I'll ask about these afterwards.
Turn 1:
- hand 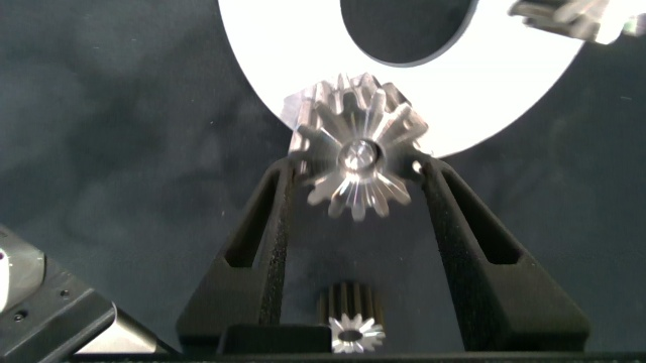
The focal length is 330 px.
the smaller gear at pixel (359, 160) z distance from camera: 0.120 m
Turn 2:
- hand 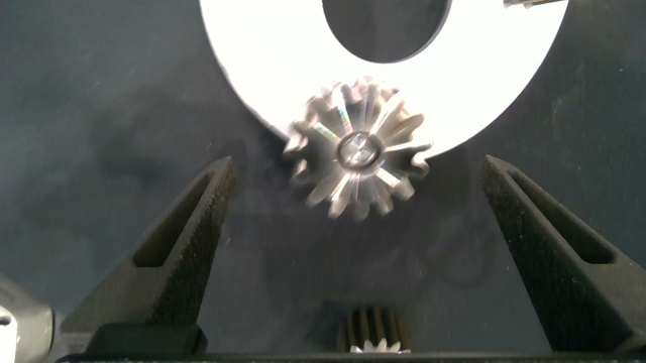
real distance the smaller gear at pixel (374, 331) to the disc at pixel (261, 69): 0.146 m
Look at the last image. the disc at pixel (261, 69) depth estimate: 0.136 m
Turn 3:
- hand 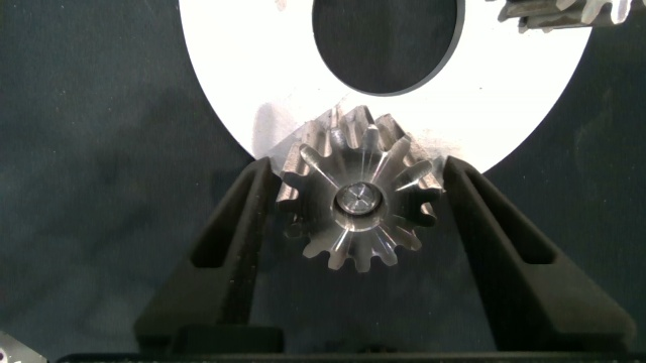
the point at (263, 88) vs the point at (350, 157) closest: the point at (350, 157)
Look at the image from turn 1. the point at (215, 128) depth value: 0.153 m
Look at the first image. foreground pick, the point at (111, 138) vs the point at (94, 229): the point at (111, 138)
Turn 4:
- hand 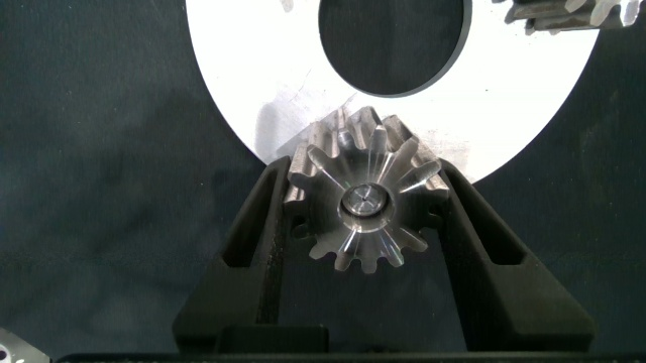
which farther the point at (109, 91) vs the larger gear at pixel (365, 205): the point at (109, 91)
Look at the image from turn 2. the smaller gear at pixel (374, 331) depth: 0.179 m
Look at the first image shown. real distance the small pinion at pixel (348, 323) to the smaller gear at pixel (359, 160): 0.113 m
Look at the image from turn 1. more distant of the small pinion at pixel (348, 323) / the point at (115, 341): the point at (115, 341)
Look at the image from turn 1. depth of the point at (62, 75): 0.141 m
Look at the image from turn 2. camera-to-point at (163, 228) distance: 0.087 m
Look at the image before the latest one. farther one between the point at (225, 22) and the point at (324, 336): the point at (324, 336)
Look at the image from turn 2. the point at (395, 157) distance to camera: 0.109 m
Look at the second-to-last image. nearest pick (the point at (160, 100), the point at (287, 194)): the point at (287, 194)
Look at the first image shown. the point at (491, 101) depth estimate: 0.136 m
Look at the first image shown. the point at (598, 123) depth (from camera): 0.149 m
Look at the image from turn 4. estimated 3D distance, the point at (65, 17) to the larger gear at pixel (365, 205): 0.125 m
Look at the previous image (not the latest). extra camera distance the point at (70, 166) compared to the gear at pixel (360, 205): 0.031 m
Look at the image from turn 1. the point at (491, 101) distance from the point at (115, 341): 0.356 m
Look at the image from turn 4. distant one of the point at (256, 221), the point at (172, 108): the point at (172, 108)
